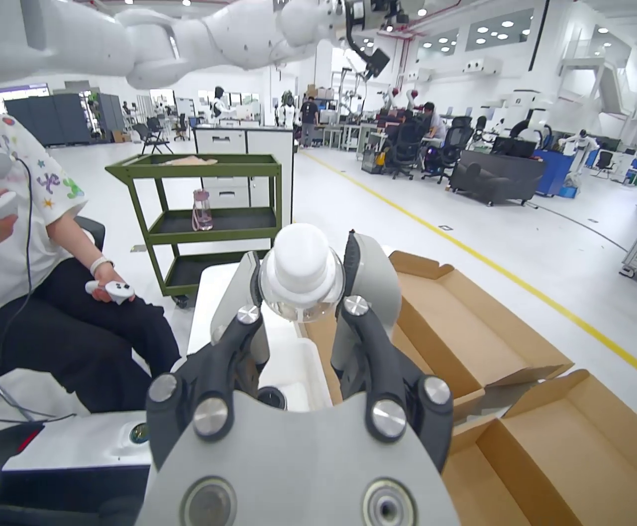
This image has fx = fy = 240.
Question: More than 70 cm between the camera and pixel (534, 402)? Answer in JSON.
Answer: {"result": false}

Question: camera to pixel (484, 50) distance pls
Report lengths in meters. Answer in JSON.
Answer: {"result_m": 4.116}

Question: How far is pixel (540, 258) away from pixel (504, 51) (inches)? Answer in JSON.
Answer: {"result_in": 182.0}

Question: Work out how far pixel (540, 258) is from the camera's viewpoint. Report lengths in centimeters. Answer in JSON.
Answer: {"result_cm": 172.4}

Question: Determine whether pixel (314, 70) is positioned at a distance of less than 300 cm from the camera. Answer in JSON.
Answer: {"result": false}

